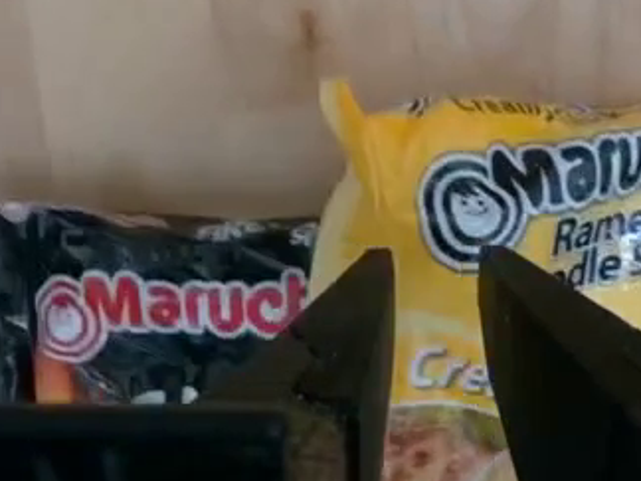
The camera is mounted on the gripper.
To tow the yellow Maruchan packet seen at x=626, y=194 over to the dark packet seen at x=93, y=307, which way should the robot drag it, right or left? left
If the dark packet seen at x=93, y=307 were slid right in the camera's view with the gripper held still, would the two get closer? yes
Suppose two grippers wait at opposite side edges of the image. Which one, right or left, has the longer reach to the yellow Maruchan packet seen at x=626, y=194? left
